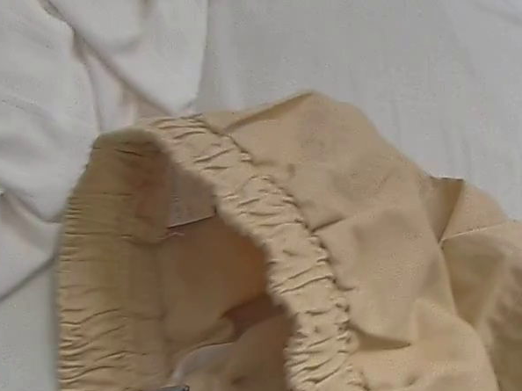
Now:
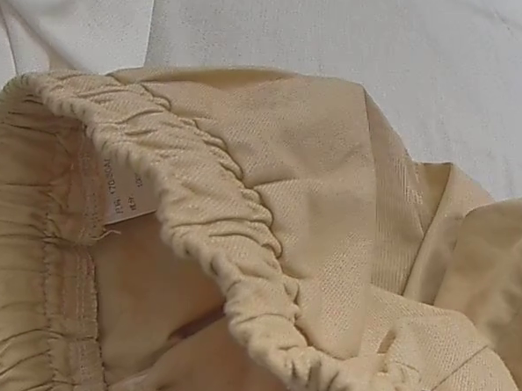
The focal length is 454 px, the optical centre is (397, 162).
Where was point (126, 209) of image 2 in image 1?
[186, 215]
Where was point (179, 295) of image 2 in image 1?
[229, 284]
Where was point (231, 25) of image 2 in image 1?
[272, 46]
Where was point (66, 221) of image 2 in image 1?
[140, 224]
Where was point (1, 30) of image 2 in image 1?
[81, 66]
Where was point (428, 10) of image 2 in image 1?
[456, 20]
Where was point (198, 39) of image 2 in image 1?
[243, 61]
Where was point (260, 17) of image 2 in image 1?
[298, 37]
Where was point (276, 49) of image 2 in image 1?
[311, 67]
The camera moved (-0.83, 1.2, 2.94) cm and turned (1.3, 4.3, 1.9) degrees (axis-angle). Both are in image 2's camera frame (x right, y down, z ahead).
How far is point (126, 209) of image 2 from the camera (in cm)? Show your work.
Match in image 1: (186, 215)
Lens distortion: too large to triangulate
Depth ≈ 12.9 cm
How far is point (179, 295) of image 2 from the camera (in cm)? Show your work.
Match in image 1: (229, 284)
Lens distortion: too large to triangulate
Depth ≈ 12.9 cm
